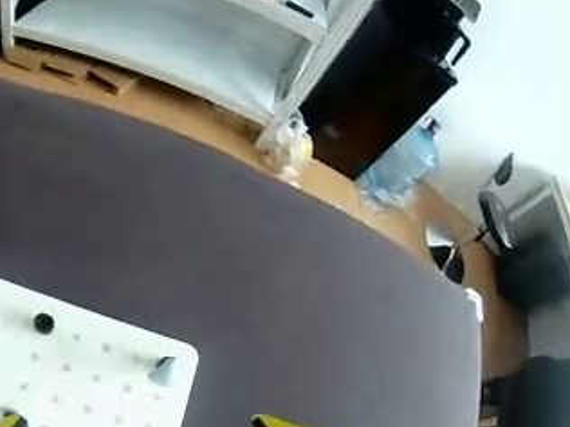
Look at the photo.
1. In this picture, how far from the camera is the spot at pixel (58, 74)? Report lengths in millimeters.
1232 millimeters
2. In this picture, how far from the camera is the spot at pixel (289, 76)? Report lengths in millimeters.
1539 millimeters
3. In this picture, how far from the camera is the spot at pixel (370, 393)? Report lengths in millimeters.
300 millimeters
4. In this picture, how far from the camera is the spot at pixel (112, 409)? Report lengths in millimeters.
183 millimeters
